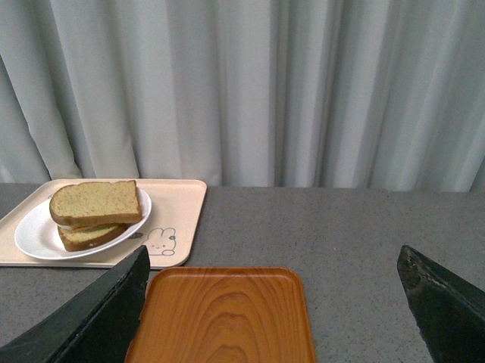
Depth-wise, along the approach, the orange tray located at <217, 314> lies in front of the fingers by 18.4 centimeters.
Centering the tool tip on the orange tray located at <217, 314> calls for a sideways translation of 4.2 centimeters to the left.
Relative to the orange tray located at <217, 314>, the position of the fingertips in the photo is higher.
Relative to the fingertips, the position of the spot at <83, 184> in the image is higher.
